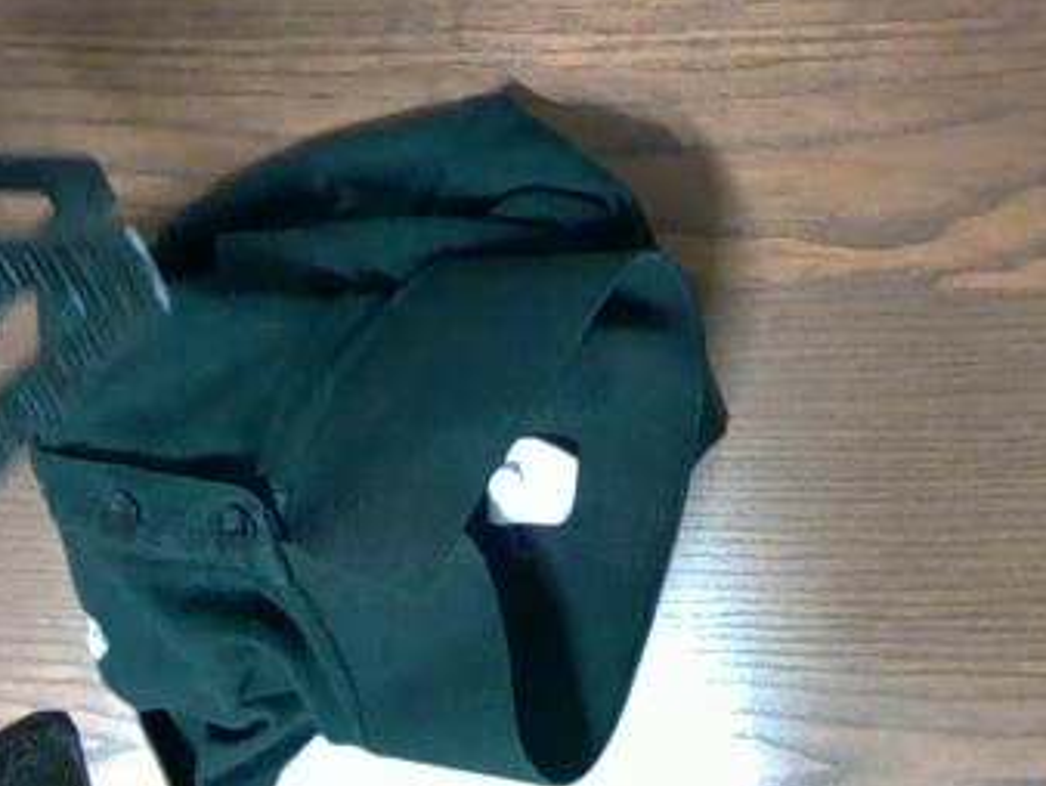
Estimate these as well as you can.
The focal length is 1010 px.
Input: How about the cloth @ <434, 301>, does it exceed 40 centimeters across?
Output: No
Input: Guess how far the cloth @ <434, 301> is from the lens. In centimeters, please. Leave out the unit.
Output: 30.8
